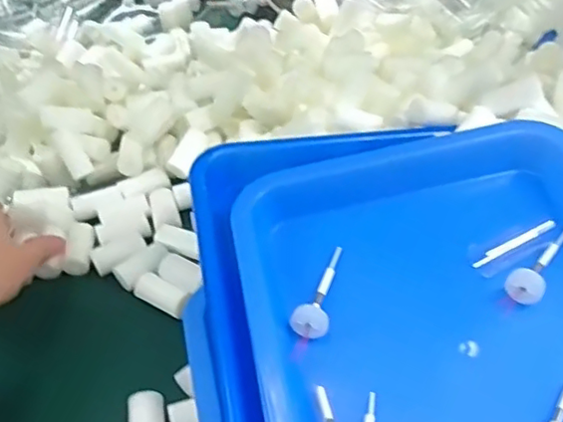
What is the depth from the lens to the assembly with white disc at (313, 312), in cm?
35.6
